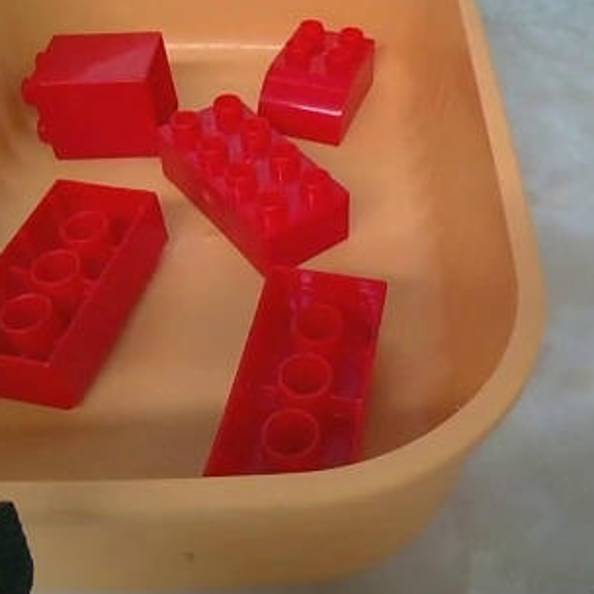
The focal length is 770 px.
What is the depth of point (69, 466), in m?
0.187
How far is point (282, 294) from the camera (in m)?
0.203
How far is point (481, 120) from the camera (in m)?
0.196
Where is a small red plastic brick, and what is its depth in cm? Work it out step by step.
Location: (34, 331)
Edges: (5, 250), (118, 337)
Size in the image = sqrt((118 - 5)^2 + (337 - 250)^2) = 143 px
True size ≈ 3.8 cm
Depth = focal length * true size / size in the image = 770 * 3.8 / 143 = 20.5 cm
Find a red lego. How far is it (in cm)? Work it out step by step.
Location: (294, 417)
Edges: (240, 369), (369, 390)
Size in the image = sqrt((369 - 240)^2 + (390 - 369)^2) = 131 px
True size ≈ 3.2 cm
Depth = focal length * true size / size in the image = 770 * 3.2 / 131 = 18.8 cm
